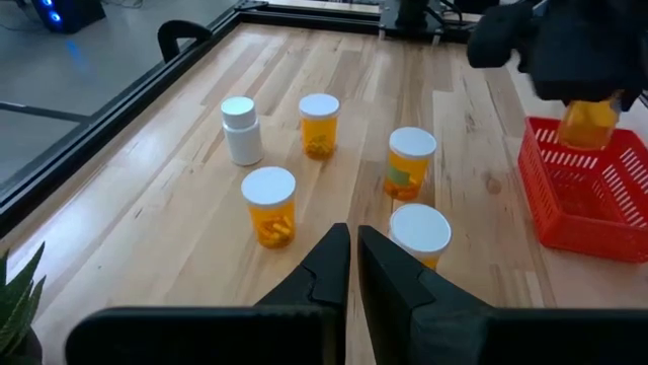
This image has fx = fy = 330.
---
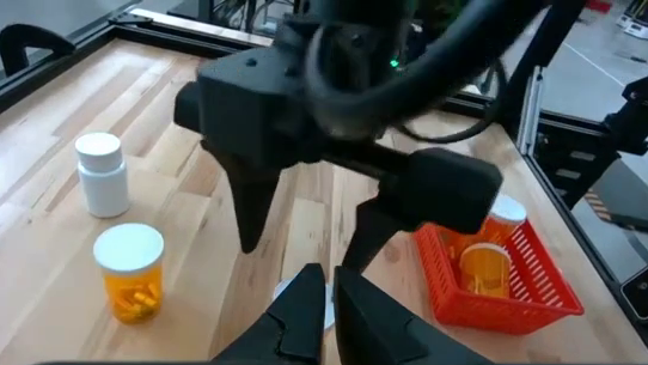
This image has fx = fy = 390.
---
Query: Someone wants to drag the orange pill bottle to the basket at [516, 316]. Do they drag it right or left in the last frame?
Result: right
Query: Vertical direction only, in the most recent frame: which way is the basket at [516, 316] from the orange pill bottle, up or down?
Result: down
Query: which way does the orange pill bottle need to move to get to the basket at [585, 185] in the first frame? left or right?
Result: right
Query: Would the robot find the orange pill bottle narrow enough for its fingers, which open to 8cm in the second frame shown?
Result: yep
